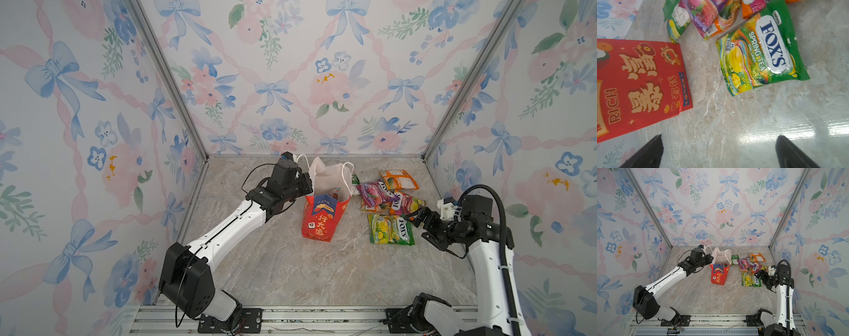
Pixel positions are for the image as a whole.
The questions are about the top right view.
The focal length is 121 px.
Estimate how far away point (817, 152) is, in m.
0.212
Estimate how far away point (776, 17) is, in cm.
21.0
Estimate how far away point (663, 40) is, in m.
0.467
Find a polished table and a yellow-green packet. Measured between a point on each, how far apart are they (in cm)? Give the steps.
Polished table: at (724, 115), depth: about 32.5 cm
Yellow-green packet: at (760, 49), depth: about 22.7 cm
Difference in the image plane: about 16.0 cm
Depth difference = 32.5 - 22.7 = 9.8 cm
Distance = sqrt(difference in the image plane^2 + depth difference^2) = sqrt(16.0^2 + 9.8^2) = 18.8 cm
